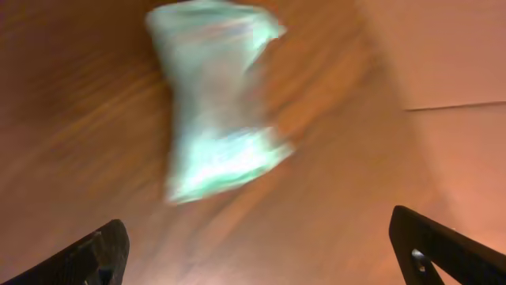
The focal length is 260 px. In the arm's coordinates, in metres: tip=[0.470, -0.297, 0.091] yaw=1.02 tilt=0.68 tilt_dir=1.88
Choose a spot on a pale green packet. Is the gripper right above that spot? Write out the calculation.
Pale green packet: at (217, 103)
Where the gripper would land: (188, 199)
Gap right in the image ≈ 0.019 m
Gap up in the image ≈ 0.069 m
Image right, in the arm's axes = (cos(yaw), sin(yaw)) = (cos(1.02), sin(1.02)) = (0.523, 0.852)
Image up, in the arm's axes = (-sin(yaw), cos(yaw)) = (-0.852, 0.523)
Move = gap right · image right + gap up · image up = 0.019 · (0.523, 0.852) + 0.069 · (-0.852, 0.523) = (-0.049, 0.052) m
New position = tip + move = (0.470, -0.297) + (-0.049, 0.052) = (0.421, -0.245) m
Length of the move = √((-0.049)² + 0.052²) = 0.071 m
Lined up (within 0.02 m)? 0.071 ≥ 0.02, so no
